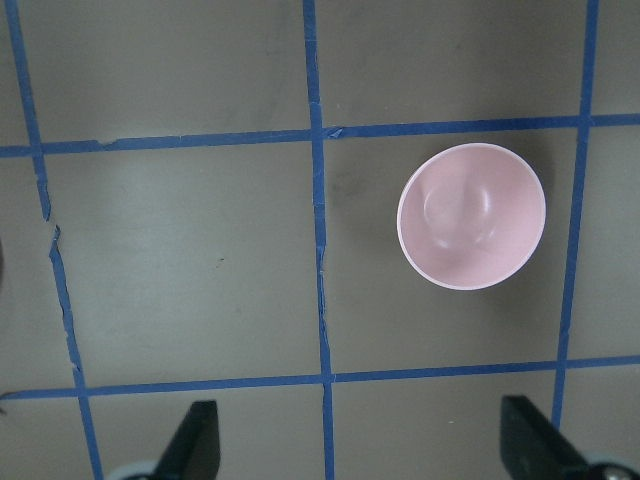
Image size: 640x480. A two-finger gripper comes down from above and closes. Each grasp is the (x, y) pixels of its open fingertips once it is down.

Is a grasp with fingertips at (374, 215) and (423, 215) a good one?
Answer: Yes

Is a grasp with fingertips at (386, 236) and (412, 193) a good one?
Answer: No

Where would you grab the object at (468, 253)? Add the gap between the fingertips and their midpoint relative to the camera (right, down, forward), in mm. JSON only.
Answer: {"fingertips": [[481, 217], [547, 179]], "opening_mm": 62, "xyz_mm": [165, -37, 395]}

